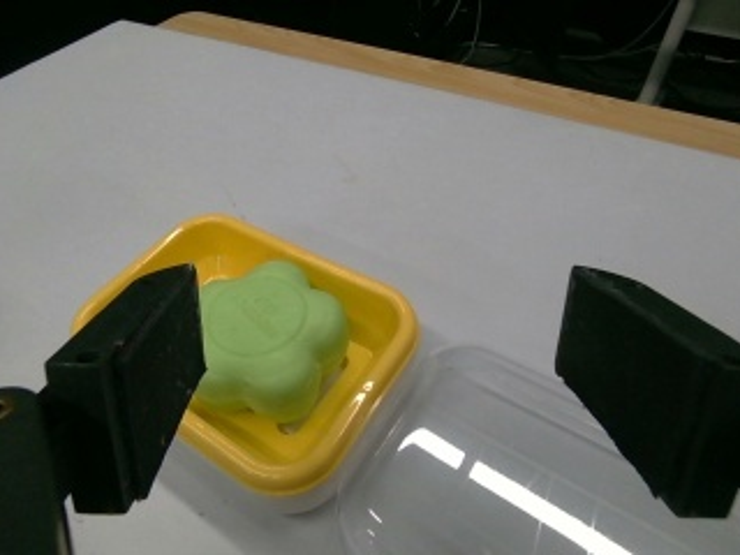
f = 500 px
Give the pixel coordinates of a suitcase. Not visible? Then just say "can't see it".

can't see it

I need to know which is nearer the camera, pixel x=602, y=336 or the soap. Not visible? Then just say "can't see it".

pixel x=602, y=336

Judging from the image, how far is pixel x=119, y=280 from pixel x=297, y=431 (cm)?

10.4

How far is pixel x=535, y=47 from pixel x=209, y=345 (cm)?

171.7

